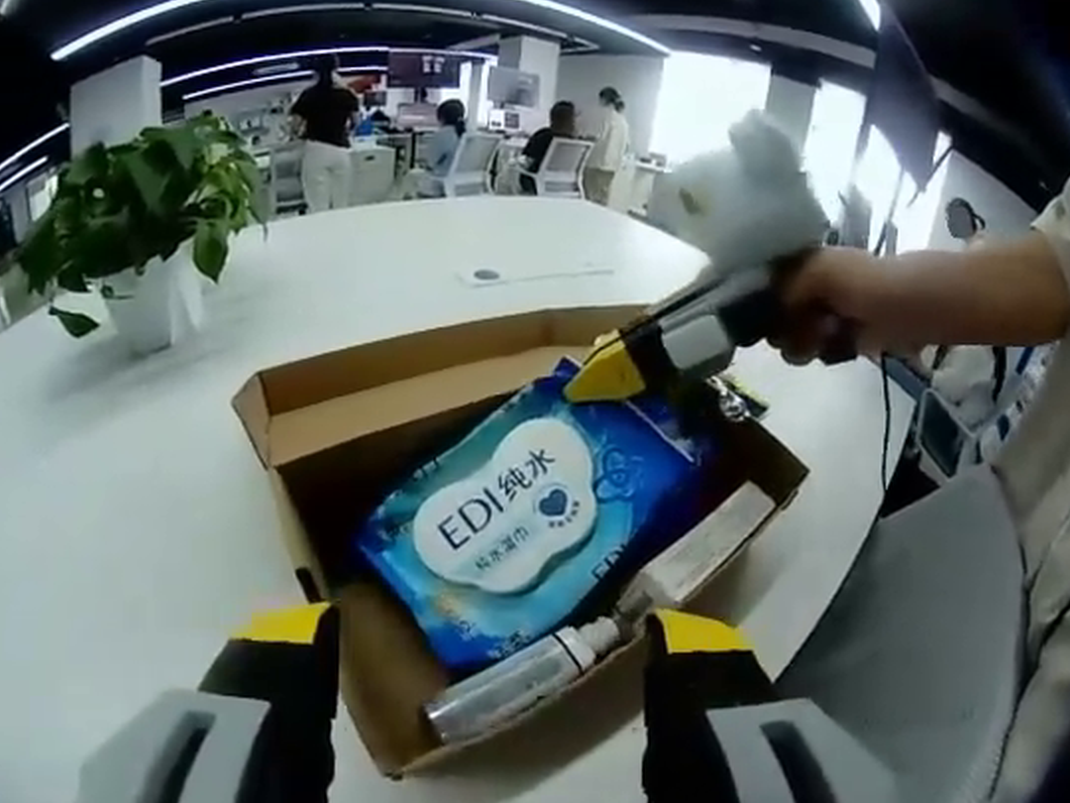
Measure the width of the blue soft pack from the image. [meters] Tell me briefly.
Probably around 0.108 metres.

What distance separates the potted plant from the camera in meters? Tell me briefly.
Maybe 0.301 metres.

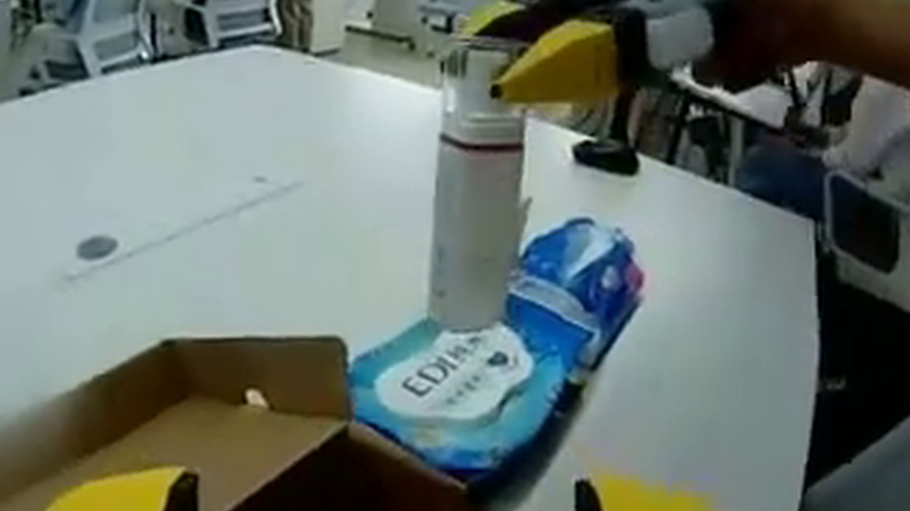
Measure the width of the bottle from the image. [meters] Tell me briefly.
Probably around 0.033 metres.

What distance separates the bottle from the camera in meters? Tell me briefly.
Maybe 0.224 metres.

